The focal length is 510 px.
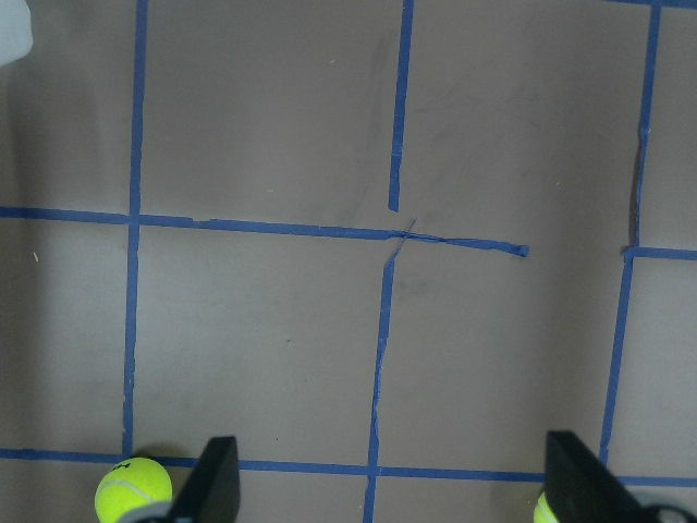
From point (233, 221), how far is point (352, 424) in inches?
9.07

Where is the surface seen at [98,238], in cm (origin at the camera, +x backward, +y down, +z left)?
(-47.6, -2.4, 23.7)

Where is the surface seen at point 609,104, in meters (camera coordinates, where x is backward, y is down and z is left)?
(-0.481, -0.152, -0.248)

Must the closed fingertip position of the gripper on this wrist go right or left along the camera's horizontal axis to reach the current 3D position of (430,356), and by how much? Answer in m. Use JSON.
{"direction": "right", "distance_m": 0.068}

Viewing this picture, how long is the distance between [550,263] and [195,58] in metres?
0.39

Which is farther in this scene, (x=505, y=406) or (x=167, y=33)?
(x=505, y=406)

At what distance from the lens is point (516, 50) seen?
473mm

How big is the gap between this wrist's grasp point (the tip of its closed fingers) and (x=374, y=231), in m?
0.34

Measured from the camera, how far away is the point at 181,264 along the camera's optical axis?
1.579 ft

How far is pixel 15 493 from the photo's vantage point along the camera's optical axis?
1.632ft

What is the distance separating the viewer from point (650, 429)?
51.6cm

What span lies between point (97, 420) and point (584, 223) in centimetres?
51.2

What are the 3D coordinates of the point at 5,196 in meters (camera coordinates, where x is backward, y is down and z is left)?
(-0.469, -0.062, 0.320)

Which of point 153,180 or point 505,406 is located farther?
point 505,406

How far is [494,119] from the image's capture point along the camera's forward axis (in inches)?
18.85

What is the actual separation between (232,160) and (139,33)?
0.461 feet

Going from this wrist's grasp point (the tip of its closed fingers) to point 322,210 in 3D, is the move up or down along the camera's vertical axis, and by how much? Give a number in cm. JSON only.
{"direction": "up", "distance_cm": 10.8}

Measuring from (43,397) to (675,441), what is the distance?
63.7 centimetres

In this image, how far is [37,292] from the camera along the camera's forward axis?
47.9 centimetres

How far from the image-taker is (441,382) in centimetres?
50.3

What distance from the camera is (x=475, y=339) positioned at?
499 mm

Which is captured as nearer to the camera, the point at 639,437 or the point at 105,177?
the point at 105,177

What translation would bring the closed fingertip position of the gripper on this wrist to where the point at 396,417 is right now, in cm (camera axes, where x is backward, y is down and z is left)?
(-34.4, 9.6, -3.5)

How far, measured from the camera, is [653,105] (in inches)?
19.00

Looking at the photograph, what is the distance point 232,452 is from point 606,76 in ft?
1.62
